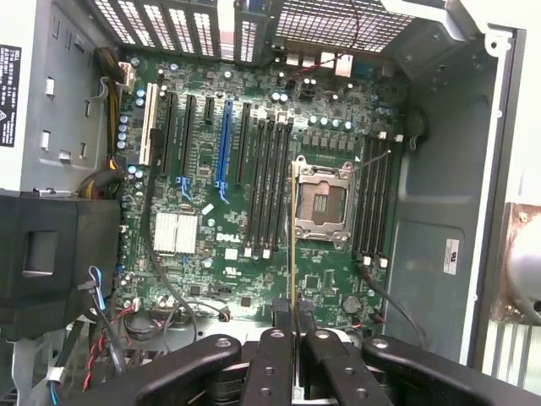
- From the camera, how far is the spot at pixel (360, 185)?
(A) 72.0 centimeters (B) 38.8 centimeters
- B
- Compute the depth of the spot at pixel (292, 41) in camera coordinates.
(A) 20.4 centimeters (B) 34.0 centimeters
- B
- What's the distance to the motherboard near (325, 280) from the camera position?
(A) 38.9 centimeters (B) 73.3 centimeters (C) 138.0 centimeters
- A
